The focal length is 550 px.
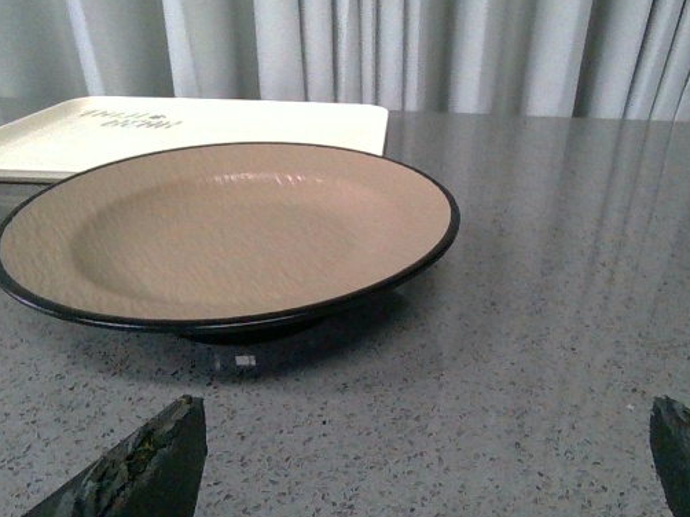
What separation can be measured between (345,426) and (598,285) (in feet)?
0.60

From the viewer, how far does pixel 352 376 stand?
0.785 feet

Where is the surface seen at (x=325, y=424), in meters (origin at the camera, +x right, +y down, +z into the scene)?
(-0.008, 0.065, 0.213)

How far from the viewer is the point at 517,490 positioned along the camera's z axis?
0.18 meters

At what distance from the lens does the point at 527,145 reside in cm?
58.1

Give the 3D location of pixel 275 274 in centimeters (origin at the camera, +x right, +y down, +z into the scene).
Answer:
(-3.4, 0.8, 27.6)

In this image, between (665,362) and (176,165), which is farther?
(176,165)

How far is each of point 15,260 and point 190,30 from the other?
534 mm

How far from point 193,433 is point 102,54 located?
0.74m

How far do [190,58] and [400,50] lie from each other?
0.26 meters

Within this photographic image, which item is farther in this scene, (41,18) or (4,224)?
(41,18)

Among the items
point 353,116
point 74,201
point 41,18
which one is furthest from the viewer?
point 41,18

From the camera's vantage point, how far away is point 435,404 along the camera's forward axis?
222mm

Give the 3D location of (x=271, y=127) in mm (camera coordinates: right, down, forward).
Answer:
(-81, -145, 622)

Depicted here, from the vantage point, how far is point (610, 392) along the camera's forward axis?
0.747 ft

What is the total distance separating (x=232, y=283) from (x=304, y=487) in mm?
114

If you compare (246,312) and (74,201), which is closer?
(246,312)

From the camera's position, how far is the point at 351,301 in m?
0.20

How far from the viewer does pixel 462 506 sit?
0.581 feet

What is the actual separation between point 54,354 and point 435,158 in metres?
0.38

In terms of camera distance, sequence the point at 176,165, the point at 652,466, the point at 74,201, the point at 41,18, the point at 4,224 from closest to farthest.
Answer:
the point at 652,466 < the point at 4,224 < the point at 74,201 < the point at 176,165 < the point at 41,18

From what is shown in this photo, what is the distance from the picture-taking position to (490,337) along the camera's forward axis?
265 millimetres

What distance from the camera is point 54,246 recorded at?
0.855ft
